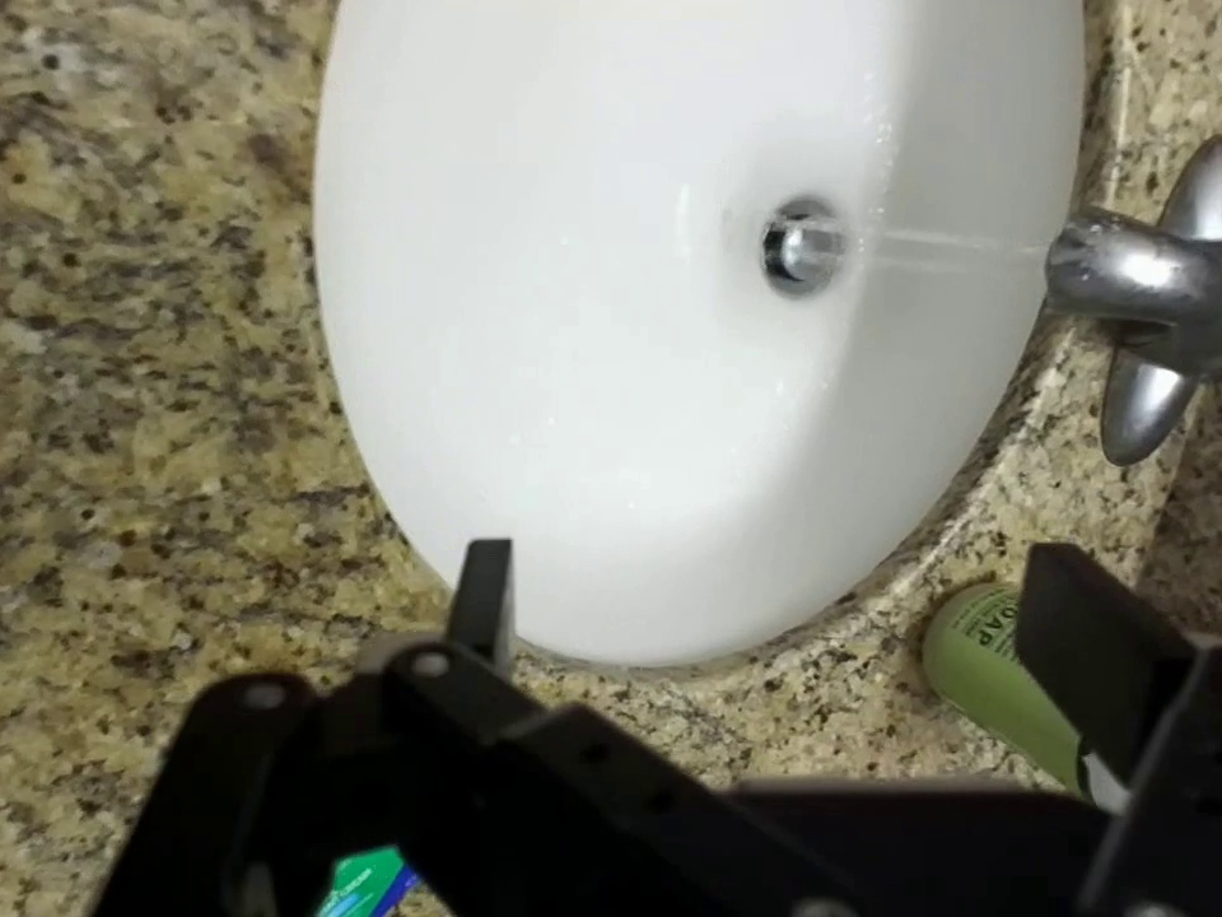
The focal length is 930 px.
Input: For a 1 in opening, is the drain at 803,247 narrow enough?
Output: no
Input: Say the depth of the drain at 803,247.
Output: 55.7 cm
